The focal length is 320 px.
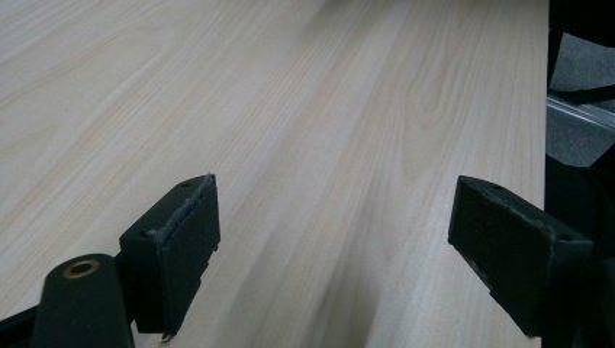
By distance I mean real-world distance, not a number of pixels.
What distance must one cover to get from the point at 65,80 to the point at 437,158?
202 millimetres

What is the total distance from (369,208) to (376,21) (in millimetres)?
148

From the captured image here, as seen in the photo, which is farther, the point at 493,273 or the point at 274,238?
the point at 274,238

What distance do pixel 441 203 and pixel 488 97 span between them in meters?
0.089

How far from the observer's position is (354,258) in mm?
136

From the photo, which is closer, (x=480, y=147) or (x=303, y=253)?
(x=303, y=253)

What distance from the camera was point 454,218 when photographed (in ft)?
0.310

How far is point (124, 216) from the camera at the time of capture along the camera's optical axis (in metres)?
0.133

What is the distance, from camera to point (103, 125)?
155 mm

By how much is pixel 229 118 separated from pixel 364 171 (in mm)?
76

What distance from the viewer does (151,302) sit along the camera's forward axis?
6.4 cm

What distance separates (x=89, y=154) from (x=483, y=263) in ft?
0.542

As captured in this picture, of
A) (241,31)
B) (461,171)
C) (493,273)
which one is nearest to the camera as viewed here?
(493,273)

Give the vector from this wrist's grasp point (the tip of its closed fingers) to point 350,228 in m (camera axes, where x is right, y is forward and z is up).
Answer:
(0.010, 0.029, -0.017)

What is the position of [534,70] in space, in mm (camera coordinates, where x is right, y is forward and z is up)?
(158, 217, 72)

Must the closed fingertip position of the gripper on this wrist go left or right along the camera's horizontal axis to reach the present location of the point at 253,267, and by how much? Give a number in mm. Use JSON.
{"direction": "left", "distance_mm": 32}

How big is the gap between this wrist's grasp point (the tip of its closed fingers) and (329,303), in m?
0.046

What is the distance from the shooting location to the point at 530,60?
222 mm

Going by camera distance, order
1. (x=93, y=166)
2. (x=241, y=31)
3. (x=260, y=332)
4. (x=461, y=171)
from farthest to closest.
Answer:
1. (x=241, y=31)
2. (x=461, y=171)
3. (x=93, y=166)
4. (x=260, y=332)

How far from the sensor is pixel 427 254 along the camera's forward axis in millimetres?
141

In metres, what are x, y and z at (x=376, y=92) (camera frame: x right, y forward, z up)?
(0.041, 0.188, 0.049)

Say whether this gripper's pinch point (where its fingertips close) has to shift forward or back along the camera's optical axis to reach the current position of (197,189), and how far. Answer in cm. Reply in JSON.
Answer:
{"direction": "back", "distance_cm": 3.3}

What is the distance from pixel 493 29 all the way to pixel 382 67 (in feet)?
0.357

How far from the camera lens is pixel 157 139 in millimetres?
154

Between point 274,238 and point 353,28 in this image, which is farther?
point 353,28

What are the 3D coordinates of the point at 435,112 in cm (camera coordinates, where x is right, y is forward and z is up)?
(7.6, 18.5, 3.7)

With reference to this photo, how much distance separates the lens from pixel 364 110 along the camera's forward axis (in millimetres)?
179
